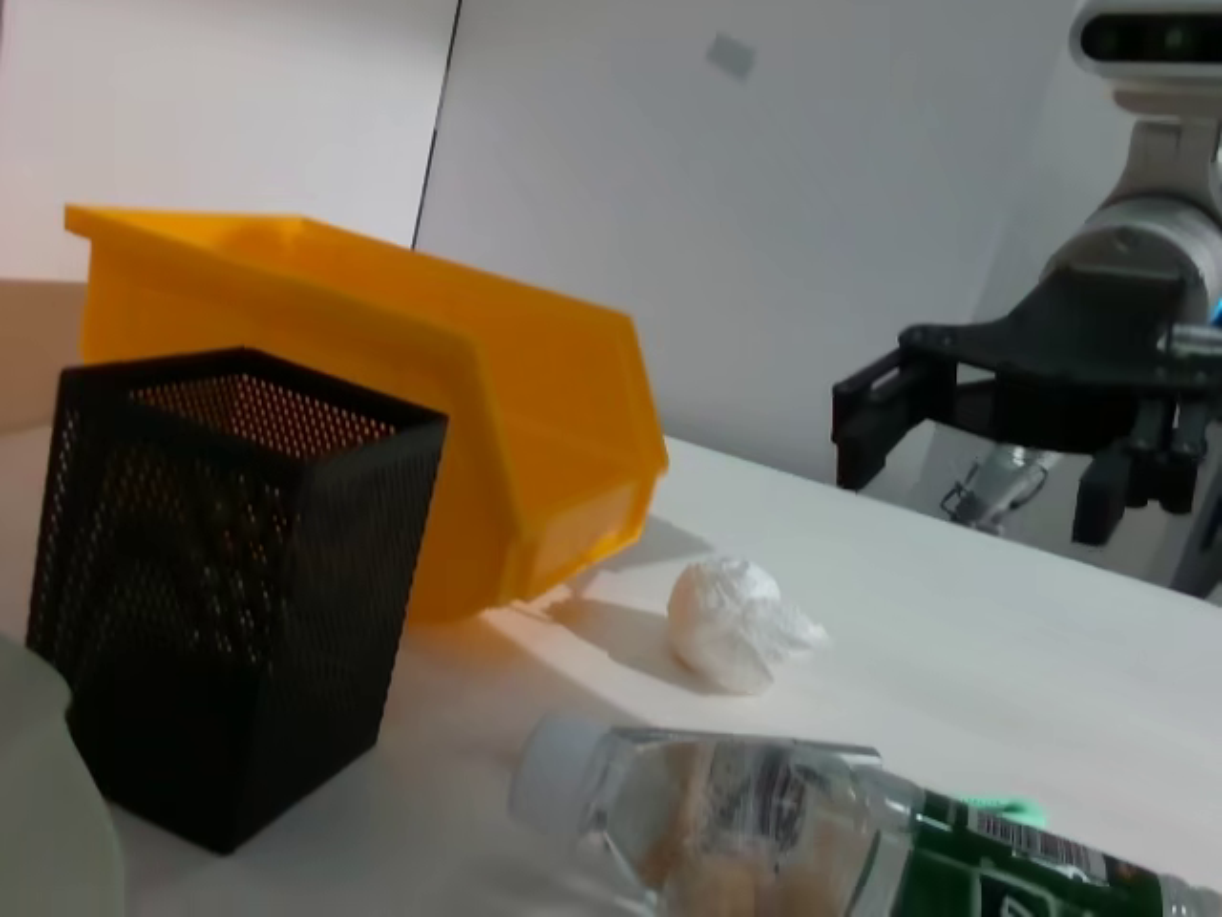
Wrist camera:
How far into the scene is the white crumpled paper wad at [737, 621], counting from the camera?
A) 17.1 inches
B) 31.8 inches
A
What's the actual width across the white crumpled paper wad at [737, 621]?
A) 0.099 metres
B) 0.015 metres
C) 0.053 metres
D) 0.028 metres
C
